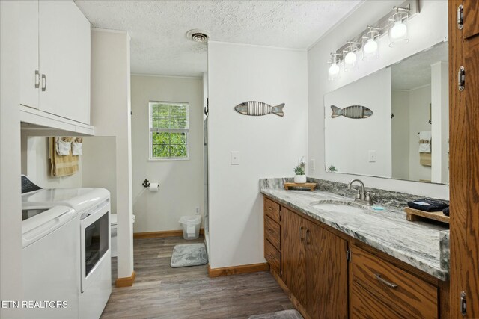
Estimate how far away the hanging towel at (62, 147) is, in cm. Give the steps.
Endpoints: (60, 137), (60, 155)
True span ≈ 21.1 cm
Span in pixels = 155 − 137 = 18 px
Focal length ≈ 220 px
Distance from the camera = focal length × true span / span in pixels = 220 × 21.1 / 18 = 257.9 cm
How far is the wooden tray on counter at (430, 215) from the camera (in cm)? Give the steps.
Endpoints: (405, 213), (449, 219)
True span ≈ 23.2 cm
Span in pixels = √((449 − 405)² + (219 − 213)²) = 44 px
Distance from the camera = focal length × true span / span in pixels = 220 × 23.2 / 44 = 116.0 cm
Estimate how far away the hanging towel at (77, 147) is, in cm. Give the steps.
Endpoints: (77, 137), (76, 155)
True span ≈ 24.3 cm
Span in pixels = √((77 − 76)² + (155 − 137)²) = 18 px
Distance from the camera = focal length × true span / span in pixels = 220 × 24.3 / 18 = 297.0 cm
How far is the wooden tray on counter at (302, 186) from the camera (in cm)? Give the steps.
Endpoints: (283, 185), (316, 186)
True span ≈ 35.1 cm
Span in pixels = √((316 − 283)² + (186 − 185)²) = 33 px
Distance from the camera = focal length × true span / span in pixels = 220 × 35.1 / 33 = 234.0 cm
